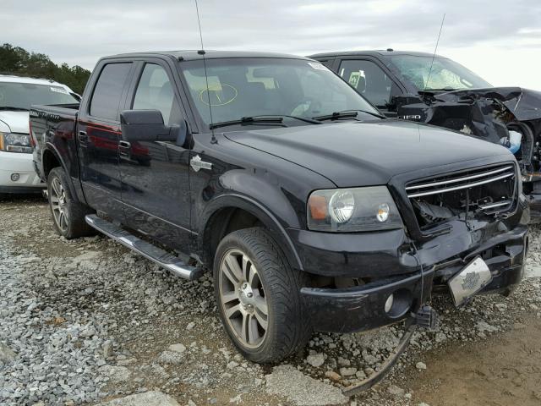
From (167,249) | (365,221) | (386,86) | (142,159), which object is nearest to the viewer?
(365,221)

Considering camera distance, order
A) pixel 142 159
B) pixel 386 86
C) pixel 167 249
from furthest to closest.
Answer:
pixel 386 86 > pixel 167 249 > pixel 142 159

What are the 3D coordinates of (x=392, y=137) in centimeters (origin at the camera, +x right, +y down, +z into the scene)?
(75, -40, 327)

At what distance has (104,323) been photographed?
3723mm

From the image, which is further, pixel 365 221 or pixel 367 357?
pixel 367 357

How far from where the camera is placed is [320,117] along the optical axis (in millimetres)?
3844

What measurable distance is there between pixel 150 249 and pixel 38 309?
92 centimetres

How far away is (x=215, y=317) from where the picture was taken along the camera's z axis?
378 centimetres

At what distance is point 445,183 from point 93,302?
2769 millimetres

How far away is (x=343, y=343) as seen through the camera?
132 inches

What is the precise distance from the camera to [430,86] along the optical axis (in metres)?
6.48

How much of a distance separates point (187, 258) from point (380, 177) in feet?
5.49

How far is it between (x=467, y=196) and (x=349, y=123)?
3.43ft

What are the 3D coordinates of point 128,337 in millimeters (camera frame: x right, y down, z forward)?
(-942, 891, 3541)

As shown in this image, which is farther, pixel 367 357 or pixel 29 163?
pixel 29 163

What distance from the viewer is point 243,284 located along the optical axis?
10.2 feet

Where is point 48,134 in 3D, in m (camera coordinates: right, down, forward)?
(-2.37, -0.73, 5.70)

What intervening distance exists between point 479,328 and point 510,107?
9.17ft

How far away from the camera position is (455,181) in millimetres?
2840

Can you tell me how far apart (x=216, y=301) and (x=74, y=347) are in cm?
96

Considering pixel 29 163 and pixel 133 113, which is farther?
pixel 29 163

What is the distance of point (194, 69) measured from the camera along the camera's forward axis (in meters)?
3.88

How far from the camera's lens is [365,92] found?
6691 mm
